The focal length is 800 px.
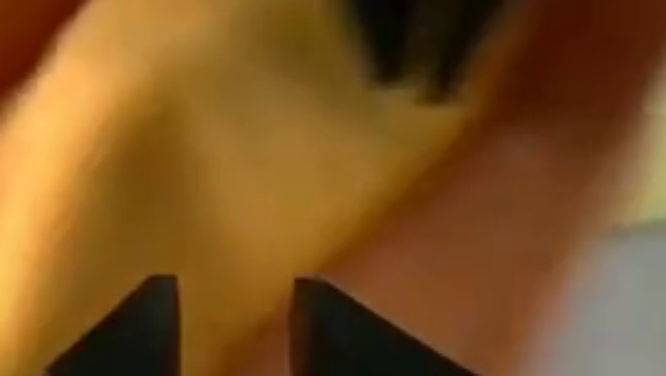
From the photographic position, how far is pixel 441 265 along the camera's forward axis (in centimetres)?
20.4

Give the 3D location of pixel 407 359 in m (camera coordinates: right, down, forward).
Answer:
(0.007, 0.017, 0.081)

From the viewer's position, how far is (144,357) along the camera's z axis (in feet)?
0.254

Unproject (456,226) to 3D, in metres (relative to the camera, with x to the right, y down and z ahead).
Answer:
(0.029, 0.009, 0.207)

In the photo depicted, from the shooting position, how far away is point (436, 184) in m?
0.209

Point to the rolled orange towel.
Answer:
(110, 139)

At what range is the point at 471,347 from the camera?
0.198 metres

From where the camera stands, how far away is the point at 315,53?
180mm

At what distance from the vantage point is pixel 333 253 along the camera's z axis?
19.4cm

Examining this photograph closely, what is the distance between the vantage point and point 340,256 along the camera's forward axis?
0.644 feet

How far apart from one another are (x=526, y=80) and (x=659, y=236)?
56 millimetres

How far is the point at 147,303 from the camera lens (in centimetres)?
9.3
